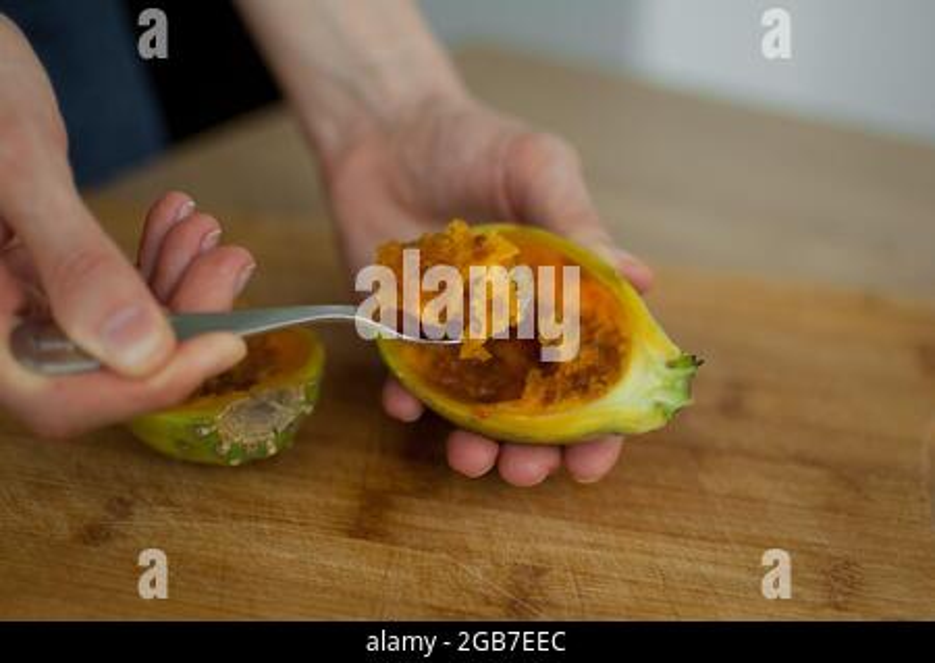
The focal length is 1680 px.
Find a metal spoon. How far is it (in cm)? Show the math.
Location: (256, 321)
Endpoints: (11, 350), (460, 341)
Span in pixels = √((460 - 11)² + (350 - 341)²) = 449 px
Physical span ≈ 12.3 cm
Distance = focal length × physical span / span in pixels = 1680 × 12.3 / 449 = 46.0 cm
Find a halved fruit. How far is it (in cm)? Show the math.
Location: (516, 366)
Endpoints: (379, 258), (686, 391)
Span in pixels = √((686 - 379)² + (391 - 258)²) = 335 px
Physical span ≈ 10.6 cm
Distance = focal length × physical span / span in pixels = 1680 × 10.6 / 335 = 53.2 cm
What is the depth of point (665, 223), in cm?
76.3
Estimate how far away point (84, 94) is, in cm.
75.1
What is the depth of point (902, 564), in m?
0.53
